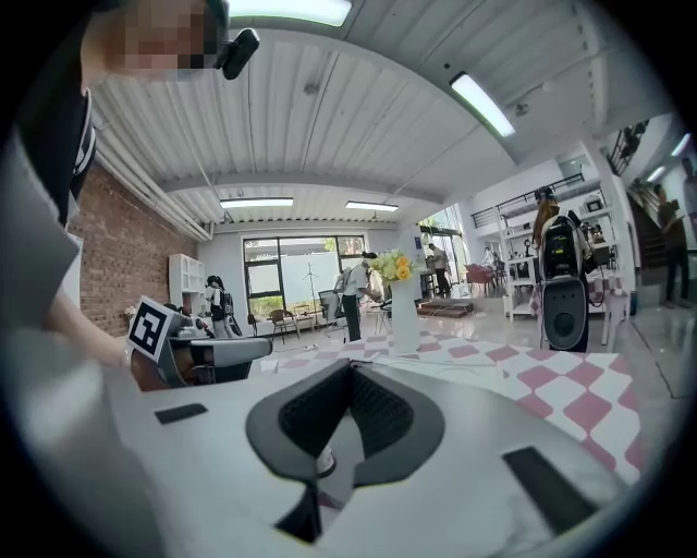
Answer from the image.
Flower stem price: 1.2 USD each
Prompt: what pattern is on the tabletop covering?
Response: It has a pink and white diamond check pattern.

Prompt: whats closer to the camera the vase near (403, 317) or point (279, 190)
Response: Weighing the vase near (403, 317) against point (279, 190) for camera distance, the nearer is the vase near (403, 317).

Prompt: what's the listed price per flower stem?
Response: The listed price is 1.2 USD per stem.

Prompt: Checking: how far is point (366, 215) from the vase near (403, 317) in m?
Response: The segment joining point (366, 215) and the vase near (403, 317) has a length of 4.41 meters.

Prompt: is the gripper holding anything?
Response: It's not clear; a small pale object shows in the gap between the black jaws, but I can't tell if it's gripped.

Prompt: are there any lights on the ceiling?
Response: Yes, there are several long bright lights on the ceiling.

